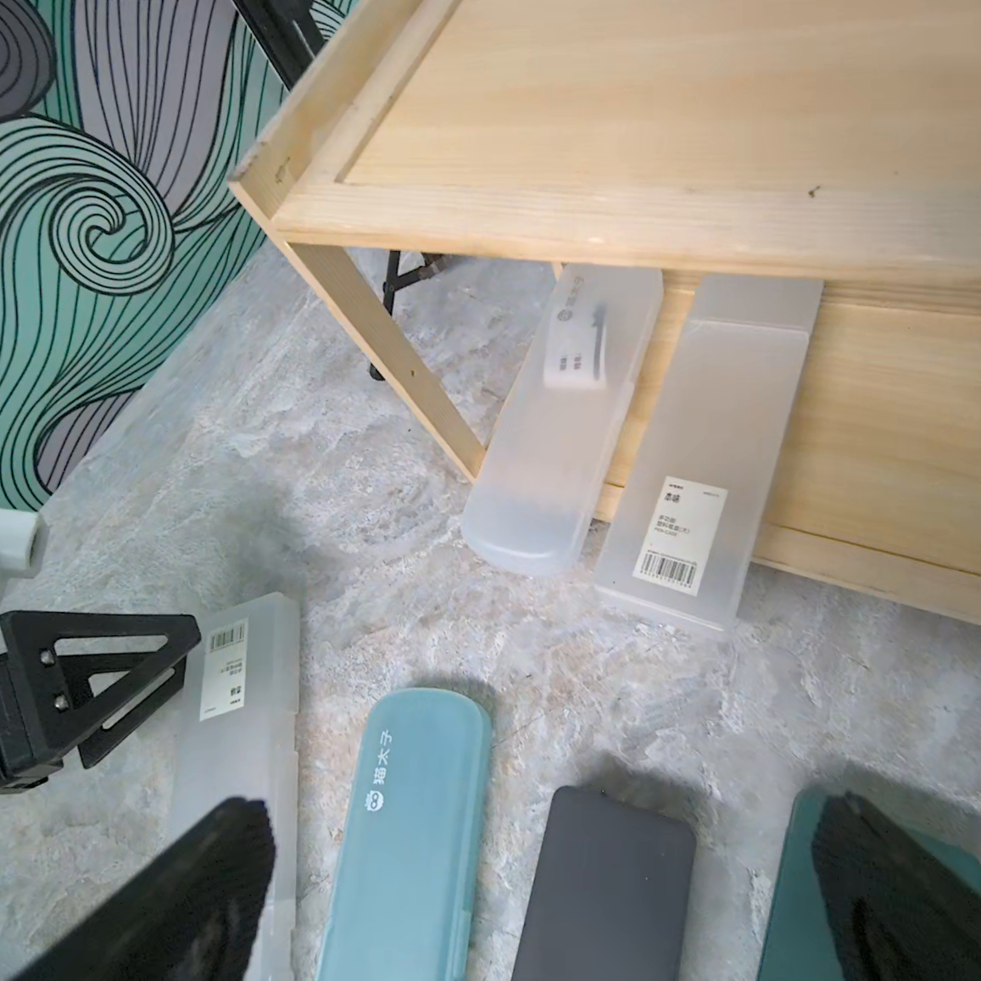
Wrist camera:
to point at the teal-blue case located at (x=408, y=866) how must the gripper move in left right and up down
6.2 cm left / 19.4 cm down

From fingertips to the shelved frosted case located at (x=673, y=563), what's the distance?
19.6 cm

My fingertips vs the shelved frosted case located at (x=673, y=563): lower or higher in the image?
lower

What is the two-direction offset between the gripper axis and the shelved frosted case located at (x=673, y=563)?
6.8 cm right / 6.0 cm down

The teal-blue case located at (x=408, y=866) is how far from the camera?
28.8 cm

